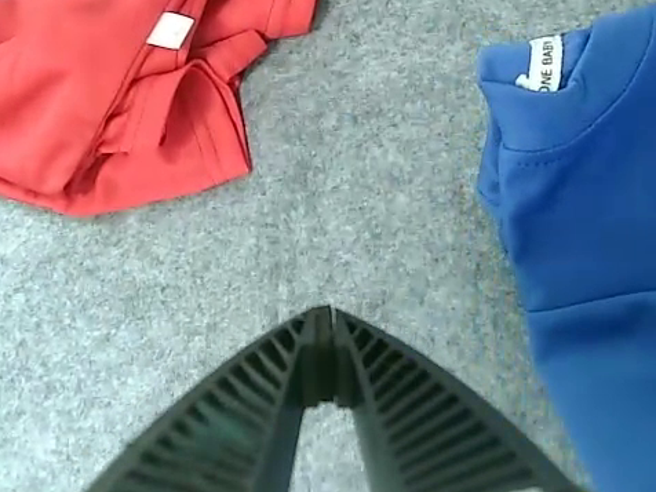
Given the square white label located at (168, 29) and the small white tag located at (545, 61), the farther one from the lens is the square white label.
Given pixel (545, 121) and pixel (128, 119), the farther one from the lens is pixel (128, 119).
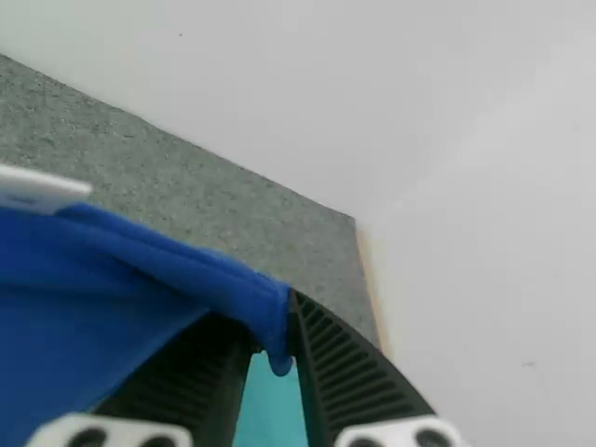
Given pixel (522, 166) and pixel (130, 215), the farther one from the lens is pixel (522, 166).
